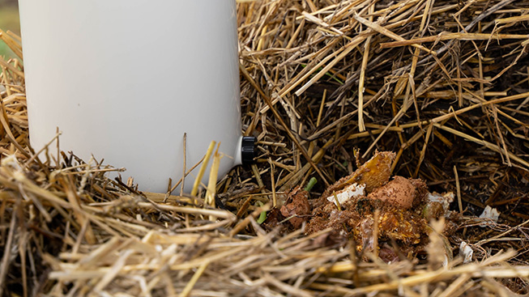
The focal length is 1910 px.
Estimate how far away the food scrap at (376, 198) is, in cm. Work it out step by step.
Edge pixels: (270, 223), (460, 220)
Physical size ~ 19.2 cm
Size in the image = sqrt((460 - 270)**2 + (223 - 220)**2) = 190 px
Depth = focal length * physical size / size in the image = 1910 * 19.2 / 190 = 193.0 cm
